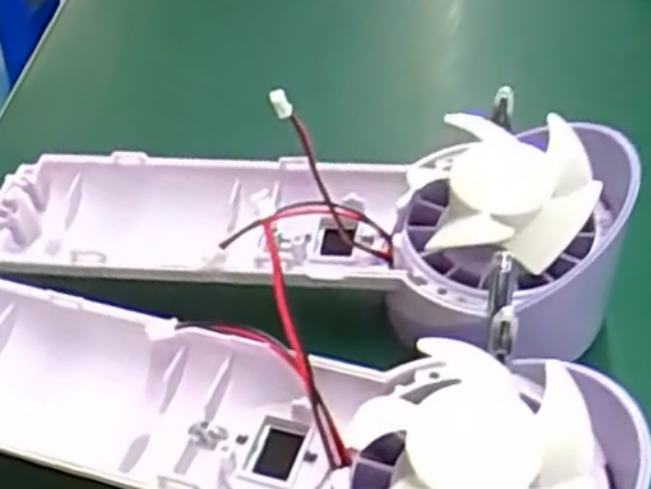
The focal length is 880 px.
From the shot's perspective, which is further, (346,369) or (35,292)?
(35,292)

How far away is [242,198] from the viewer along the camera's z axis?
255mm

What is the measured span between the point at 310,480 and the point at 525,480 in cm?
5.3

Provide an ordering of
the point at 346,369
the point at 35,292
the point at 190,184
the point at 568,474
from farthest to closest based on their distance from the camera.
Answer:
the point at 190,184
the point at 35,292
the point at 346,369
the point at 568,474

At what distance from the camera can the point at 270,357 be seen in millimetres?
208

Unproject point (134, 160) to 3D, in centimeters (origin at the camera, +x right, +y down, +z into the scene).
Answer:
(-5.6, -2.5, 26.0)

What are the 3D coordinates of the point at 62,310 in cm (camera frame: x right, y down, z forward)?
(-6.6, 1.7, 22.4)

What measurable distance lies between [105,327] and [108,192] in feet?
0.197

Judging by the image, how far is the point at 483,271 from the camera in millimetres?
227

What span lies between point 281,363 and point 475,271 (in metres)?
0.058

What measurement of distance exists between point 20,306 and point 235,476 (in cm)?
7.4

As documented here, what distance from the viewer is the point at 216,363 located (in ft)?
0.715

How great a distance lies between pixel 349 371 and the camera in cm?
20.5

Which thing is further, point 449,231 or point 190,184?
point 190,184

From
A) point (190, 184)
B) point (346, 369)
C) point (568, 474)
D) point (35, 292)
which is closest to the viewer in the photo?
point (568, 474)

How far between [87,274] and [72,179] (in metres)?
0.038

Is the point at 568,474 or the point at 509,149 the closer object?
the point at 568,474

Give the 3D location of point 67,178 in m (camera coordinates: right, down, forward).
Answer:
(-0.076, -0.020, 0.264)

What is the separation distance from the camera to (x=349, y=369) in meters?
0.205

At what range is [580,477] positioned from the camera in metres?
0.163

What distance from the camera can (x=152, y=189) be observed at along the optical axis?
263mm

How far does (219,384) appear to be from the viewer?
0.718 feet

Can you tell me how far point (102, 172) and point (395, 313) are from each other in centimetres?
9.7
